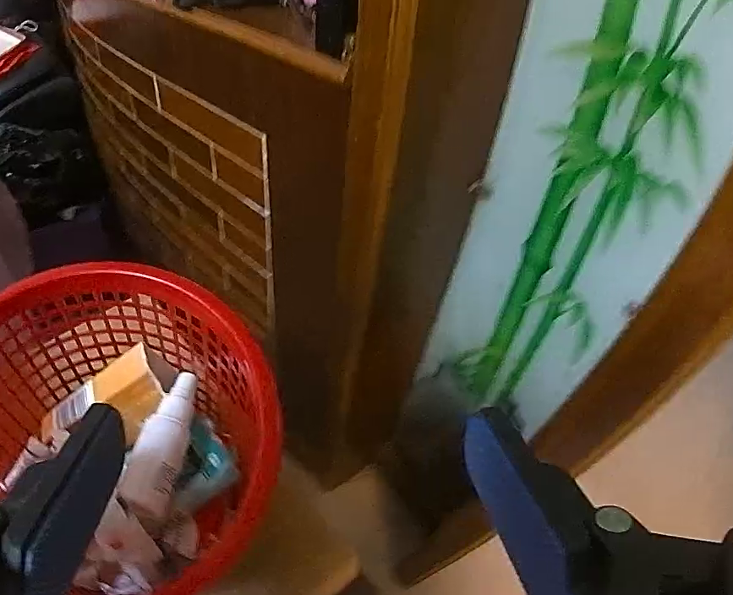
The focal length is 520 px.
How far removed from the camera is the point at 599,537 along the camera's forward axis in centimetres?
7.6

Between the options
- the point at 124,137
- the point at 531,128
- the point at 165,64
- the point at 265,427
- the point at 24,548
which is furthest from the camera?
the point at 124,137

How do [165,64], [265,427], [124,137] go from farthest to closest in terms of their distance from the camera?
[124,137]
[165,64]
[265,427]

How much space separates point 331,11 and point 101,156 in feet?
2.612

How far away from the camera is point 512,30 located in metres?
0.353

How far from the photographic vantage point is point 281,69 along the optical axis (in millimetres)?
387

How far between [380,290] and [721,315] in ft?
1.081

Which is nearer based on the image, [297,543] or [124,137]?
[297,543]

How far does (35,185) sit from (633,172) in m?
1.016

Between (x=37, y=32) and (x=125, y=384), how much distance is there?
1.211 metres

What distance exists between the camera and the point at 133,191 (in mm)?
828

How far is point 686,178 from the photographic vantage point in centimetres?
31.6

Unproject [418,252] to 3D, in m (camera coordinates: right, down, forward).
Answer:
(0.049, -0.043, 0.492)

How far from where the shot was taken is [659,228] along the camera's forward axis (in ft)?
1.157

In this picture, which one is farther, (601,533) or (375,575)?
(375,575)

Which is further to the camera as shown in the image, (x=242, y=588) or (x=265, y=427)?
(x=242, y=588)

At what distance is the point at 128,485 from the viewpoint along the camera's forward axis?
0.790ft

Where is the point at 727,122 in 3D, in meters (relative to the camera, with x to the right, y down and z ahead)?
(0.245, -0.109, 0.270)

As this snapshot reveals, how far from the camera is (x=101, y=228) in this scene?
98.1cm

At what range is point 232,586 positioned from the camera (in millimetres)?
324

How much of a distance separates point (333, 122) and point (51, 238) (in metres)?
0.819

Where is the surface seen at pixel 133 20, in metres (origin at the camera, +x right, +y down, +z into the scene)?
(-0.263, -0.322, 0.495)

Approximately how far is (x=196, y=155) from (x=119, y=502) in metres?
0.458
